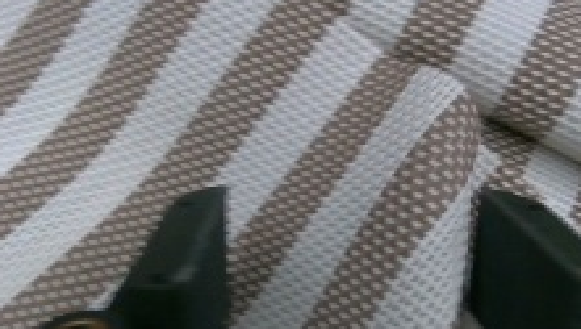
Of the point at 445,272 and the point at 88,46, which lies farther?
the point at 88,46

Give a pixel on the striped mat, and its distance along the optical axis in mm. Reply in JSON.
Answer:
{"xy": [298, 103], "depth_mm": 126}

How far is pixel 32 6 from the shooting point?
0.468 ft

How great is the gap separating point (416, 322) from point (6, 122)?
0.341ft

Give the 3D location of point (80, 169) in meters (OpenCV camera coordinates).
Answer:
(-0.047, 0.001, 0.130)

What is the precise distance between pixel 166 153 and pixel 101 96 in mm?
23

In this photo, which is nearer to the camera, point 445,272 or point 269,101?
point 445,272

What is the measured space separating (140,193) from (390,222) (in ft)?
0.190

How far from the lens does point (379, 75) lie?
0.407 feet

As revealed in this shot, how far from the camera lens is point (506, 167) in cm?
11.1

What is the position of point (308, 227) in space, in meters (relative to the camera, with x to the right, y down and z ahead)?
(0.003, 0.011, 0.098)

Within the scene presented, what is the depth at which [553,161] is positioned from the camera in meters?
0.119

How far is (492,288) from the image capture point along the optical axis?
8.6 cm

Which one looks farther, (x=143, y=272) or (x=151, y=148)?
(x=151, y=148)

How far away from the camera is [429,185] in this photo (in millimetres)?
92

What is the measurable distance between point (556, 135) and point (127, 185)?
92 millimetres

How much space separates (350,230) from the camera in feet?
0.309

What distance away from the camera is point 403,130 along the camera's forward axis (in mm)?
98
